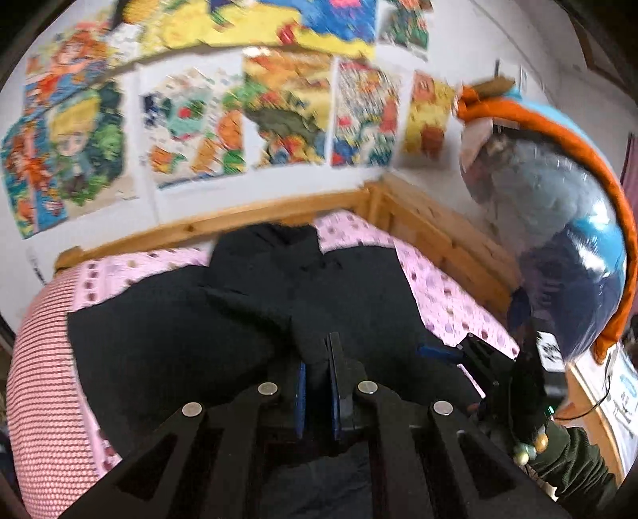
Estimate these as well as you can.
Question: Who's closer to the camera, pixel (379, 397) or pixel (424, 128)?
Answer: pixel (379, 397)

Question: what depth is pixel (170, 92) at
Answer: 393 millimeters

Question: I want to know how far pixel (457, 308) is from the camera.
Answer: 434 millimeters

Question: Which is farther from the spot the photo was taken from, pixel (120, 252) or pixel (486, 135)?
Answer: pixel (120, 252)

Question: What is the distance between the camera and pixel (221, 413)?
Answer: 63 millimeters

